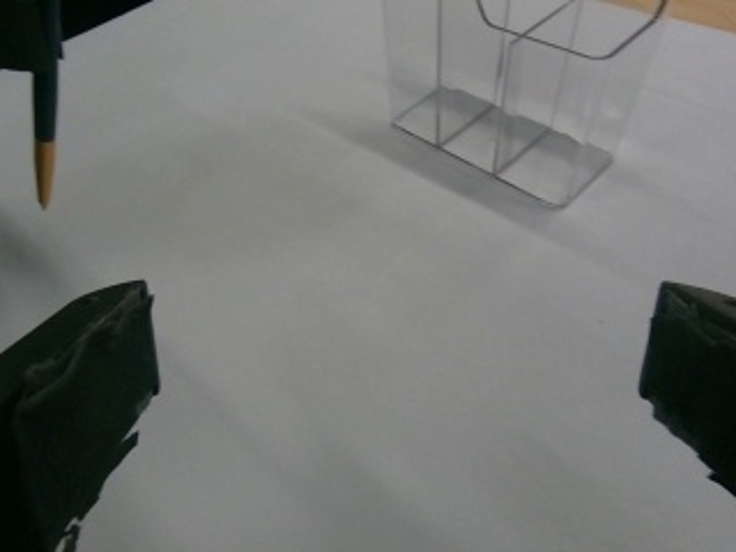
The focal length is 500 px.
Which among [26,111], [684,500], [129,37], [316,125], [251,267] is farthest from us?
[129,37]

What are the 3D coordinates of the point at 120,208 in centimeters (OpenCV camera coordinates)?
(-15.3, -4.2, 30.3)

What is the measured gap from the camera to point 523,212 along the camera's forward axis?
0.272m

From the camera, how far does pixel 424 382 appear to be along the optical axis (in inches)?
8.54

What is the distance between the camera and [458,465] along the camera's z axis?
0.194 meters

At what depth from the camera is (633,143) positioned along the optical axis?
29.7 cm

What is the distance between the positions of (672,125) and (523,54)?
0.458ft

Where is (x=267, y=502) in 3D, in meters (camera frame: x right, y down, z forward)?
(-0.039, 0.088, 0.192)

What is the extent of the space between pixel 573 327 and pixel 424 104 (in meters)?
0.151

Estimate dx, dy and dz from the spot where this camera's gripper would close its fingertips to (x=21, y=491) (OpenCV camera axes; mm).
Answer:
(-45, 19, -57)

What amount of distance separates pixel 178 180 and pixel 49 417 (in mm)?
279

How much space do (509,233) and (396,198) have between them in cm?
6.6

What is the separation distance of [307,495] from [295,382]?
0.049 meters

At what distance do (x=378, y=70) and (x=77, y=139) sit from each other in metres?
0.226

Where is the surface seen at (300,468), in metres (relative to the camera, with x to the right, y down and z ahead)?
(-0.027, 0.077, 0.199)

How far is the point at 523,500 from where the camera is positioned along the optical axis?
0.607 ft

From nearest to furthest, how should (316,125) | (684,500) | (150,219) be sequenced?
(684,500) → (150,219) → (316,125)

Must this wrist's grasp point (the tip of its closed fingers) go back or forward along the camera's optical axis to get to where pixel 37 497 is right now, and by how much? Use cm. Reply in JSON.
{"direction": "back", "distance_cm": 5.5}

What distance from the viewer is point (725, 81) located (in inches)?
12.74

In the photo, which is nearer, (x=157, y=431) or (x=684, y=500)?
(x=684, y=500)

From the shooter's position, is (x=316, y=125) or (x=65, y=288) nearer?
(x=65, y=288)

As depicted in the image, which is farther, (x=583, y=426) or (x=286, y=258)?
(x=286, y=258)

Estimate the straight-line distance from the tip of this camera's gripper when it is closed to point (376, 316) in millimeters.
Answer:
128

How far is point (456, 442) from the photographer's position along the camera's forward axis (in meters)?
0.200

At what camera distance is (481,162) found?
288 millimetres

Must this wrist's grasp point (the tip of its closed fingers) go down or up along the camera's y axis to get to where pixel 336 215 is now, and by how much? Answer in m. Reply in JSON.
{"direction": "up", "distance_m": 0.041}

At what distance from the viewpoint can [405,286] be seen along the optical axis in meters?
0.249
